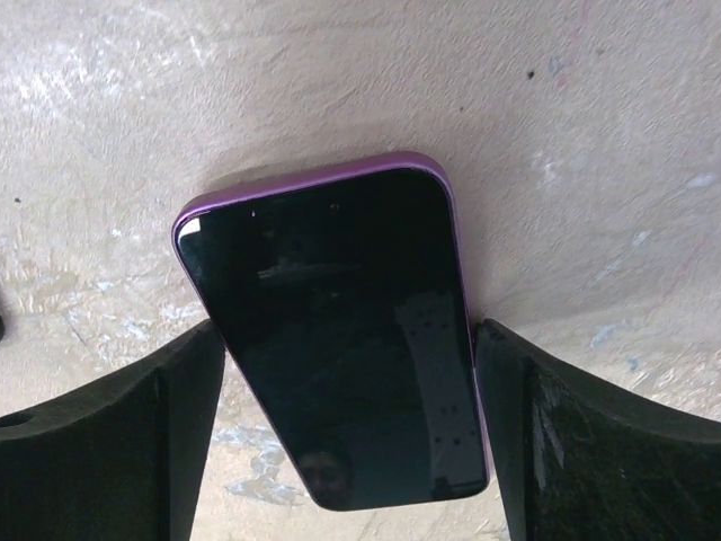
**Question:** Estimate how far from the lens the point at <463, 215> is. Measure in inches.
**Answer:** About 5.1 inches

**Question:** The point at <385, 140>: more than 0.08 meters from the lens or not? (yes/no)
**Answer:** Yes

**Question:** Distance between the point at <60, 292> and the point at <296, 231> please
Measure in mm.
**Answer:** About 86 millimeters

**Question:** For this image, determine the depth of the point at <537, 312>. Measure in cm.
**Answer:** About 14.7 centimeters

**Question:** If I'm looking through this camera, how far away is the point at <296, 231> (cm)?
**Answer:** About 12.2 centimeters

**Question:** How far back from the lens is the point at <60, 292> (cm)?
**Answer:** About 15.2 centimeters

